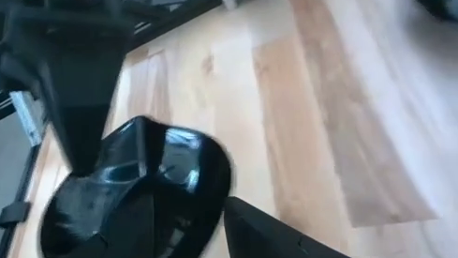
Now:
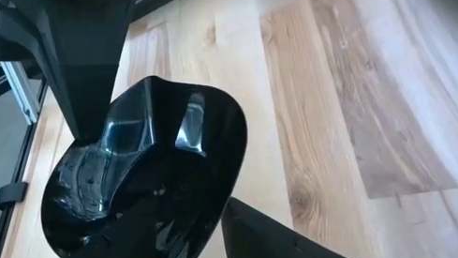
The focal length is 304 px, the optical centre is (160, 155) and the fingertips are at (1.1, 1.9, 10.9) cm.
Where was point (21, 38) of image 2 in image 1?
[23, 78]
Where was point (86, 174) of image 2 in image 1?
[85, 202]
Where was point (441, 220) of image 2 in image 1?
[419, 250]
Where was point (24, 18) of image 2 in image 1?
[26, 63]
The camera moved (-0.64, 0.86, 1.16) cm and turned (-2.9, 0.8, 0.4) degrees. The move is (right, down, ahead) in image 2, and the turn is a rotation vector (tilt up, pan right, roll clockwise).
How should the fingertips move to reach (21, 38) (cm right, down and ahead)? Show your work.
Match in image 1: (23, 78)
Lens distortion: small
Without the rotation = (23, 78) rotated by (2.9, -0.8, -0.4) degrees = (15, 62)
Parallax in y = 62 - 38 = 24 px
Pixels from centre = 62 - 155 = -93 px
Depth = (focal length * move down - pixels from centre * move ahead) / parallax = (304 * 0.86 - (-93) * 1.16) / 24 = (261.44 - (-107.88)) / 24 = 369.32 / 24 = 15.4 cm
Right of the camera = (x - centre x) * depth / focal length = (21 - 160) * 15.4 / 304 = -7.0 cm
Down from the camera = (y - centre y) * depth / focal length = (38 - 155) * 15.4 / 304 = -5.9 cm
From the fingertips = (right, down, depth) - fingertips = (-7.0, -5.9, 15.4) - (1.1, 1.9, 10.9) = (-8.1, -7.8, 4.5) cm
If I closed now, would that point be between the fingertips? no
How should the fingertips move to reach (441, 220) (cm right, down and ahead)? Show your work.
Match in image 1: (419, 250)
Lens distortion: small
Without the rotation = (419, 250) rotated by (2.9, -0.8, -0.4) degrees = (409, 231)
Parallax in x = 409 - 441 = -32 px
Pixels from centre = 409 - 160 = 249 px
Depth = (focal length * move right - pixels from centre * move ahead) / parallax = (304 * (-0.64) - 249 * 1.16) / (-32) = (-194.56 - 288.84) / (-32) = -483.4 / (-32) = 15.1 cm
Right of the camera ~ 14.2 cm
Down from the camera ~ 3.3 cm
From the fingertips = (right, down, depth) - fingertips = (14.2, 3.3, 15.1) - (1.1, 1.9, 10.9) = (13.1, 1.4, 4.2) cm
If I closed now, would that point be between the fingertips? no
